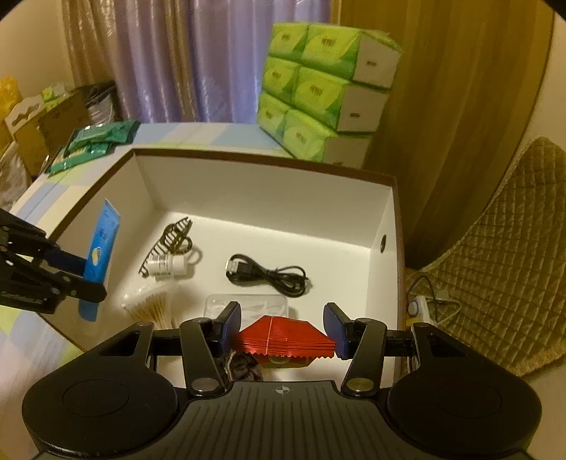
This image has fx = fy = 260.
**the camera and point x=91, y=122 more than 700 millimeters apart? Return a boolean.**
True

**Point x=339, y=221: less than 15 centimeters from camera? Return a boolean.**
False

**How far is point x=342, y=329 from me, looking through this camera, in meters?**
About 0.102 meters

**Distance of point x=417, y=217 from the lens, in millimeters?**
About 694 millimeters

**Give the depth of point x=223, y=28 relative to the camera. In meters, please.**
About 1.029 meters

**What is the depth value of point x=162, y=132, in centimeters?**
About 58.6 centimeters

